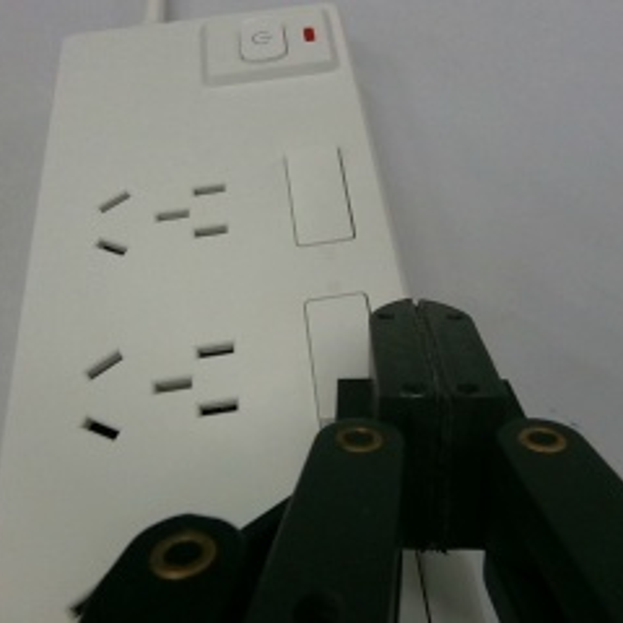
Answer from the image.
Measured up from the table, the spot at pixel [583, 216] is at 0 centimetres.
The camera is 13 centimetres above the table.
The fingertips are 3 centimetres off the table.
